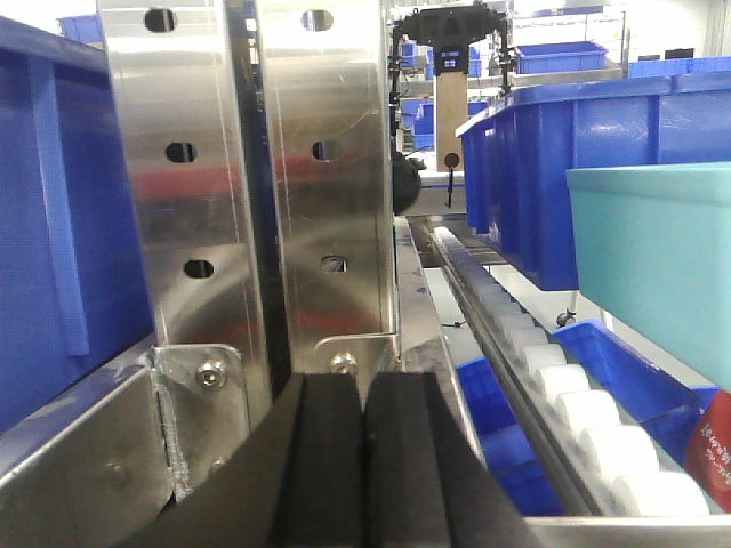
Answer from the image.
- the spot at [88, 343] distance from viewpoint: 29.1 centimetres.
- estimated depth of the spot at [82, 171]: 29.8 centimetres.
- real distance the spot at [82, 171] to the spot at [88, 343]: 8.9 centimetres.
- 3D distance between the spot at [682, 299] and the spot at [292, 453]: 27.5 centimetres.
